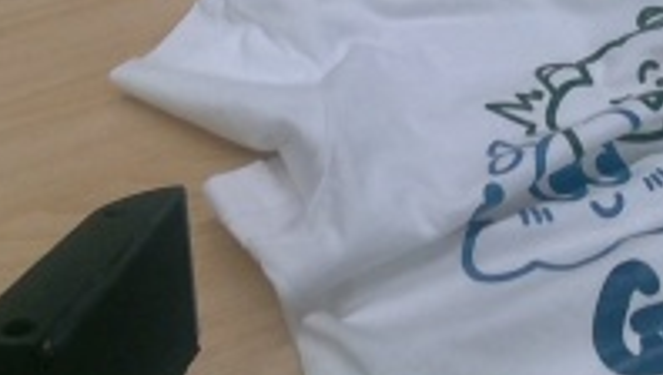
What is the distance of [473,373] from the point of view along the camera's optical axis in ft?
0.720

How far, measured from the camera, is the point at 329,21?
0.312m

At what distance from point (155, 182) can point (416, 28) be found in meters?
0.129

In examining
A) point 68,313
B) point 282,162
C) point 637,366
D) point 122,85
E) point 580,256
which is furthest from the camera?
point 122,85

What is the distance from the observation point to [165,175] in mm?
268

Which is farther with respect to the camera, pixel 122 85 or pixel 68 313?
pixel 122 85

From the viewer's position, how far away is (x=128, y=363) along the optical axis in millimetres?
81

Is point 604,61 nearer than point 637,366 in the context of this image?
No

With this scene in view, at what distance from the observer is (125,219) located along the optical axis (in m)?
0.091

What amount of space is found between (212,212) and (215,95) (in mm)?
45

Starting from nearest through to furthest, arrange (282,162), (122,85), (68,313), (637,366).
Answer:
(68,313) → (637,366) → (282,162) → (122,85)

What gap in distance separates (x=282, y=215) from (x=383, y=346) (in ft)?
0.174

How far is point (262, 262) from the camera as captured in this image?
22.2cm

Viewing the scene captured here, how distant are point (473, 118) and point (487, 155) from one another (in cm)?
2.4

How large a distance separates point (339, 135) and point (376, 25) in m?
0.086

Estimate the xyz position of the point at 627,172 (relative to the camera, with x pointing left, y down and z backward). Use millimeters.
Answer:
(-109, -5, -259)

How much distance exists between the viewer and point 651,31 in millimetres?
299

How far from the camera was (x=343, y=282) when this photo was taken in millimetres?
229

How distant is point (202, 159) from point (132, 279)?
19.4cm

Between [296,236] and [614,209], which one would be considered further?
[614,209]

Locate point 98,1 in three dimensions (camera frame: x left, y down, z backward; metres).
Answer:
(0.102, -0.082, -0.329)

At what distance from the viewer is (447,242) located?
0.237 meters

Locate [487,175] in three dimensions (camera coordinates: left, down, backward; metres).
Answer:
(-0.053, -0.004, -0.245)
